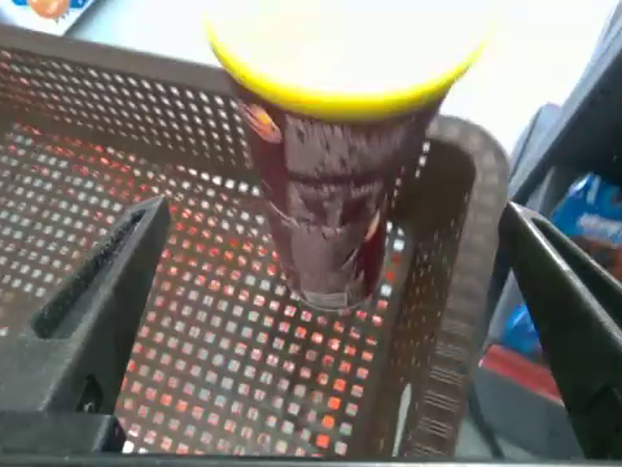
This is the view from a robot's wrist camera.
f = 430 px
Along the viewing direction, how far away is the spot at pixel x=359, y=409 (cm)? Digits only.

27.1

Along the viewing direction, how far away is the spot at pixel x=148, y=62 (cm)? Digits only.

29.2

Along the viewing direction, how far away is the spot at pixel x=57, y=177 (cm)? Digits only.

35.5

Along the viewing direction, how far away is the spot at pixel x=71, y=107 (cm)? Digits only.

34.0

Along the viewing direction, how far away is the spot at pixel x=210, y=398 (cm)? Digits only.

28.0

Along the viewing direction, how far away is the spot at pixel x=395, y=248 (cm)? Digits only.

30.7

